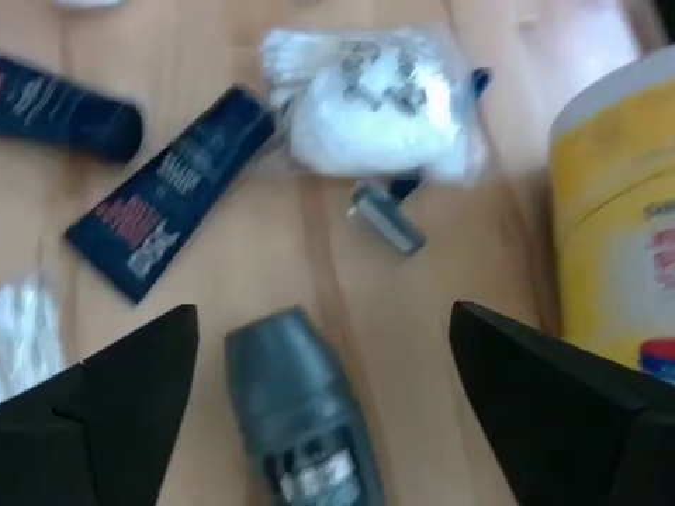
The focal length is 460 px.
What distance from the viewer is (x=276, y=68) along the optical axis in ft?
0.727

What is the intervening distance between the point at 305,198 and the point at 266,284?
0.046 metres

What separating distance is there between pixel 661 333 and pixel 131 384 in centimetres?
16.3

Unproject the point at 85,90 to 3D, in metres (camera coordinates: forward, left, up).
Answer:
(0.190, 0.111, 0.071)

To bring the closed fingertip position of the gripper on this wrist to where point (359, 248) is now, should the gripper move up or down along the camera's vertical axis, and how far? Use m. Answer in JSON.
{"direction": "up", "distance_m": 0.021}

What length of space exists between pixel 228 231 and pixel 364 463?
112mm

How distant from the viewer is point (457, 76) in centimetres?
23.5

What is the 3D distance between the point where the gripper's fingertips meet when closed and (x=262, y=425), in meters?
0.068

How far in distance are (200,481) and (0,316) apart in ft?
0.328

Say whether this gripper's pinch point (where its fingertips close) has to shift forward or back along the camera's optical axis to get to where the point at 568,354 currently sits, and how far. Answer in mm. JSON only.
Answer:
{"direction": "back", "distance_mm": 27}

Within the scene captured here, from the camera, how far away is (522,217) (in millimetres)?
244

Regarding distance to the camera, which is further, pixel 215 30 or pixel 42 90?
pixel 215 30

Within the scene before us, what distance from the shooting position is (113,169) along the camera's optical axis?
204 mm

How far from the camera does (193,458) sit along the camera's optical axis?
0.180 m

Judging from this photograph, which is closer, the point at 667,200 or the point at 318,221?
the point at 667,200

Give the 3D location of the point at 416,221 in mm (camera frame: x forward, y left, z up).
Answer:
(230, -38, 16)

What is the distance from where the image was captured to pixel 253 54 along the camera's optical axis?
0.775 ft

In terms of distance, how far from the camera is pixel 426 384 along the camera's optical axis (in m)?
0.210

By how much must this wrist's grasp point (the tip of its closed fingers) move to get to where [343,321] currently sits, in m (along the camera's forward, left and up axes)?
(0.099, -0.003, -0.012)

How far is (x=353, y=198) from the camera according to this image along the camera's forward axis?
0.214m

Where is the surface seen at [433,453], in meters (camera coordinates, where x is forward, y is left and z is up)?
(0.203, -0.041, -0.087)

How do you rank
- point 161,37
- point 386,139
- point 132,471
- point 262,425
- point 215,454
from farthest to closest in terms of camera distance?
1. point 161,37
2. point 386,139
3. point 215,454
4. point 262,425
5. point 132,471

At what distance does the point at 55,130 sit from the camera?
18.7 centimetres

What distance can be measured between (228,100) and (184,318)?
0.134m

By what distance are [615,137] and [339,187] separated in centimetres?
11.2

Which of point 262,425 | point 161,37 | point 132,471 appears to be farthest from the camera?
point 161,37
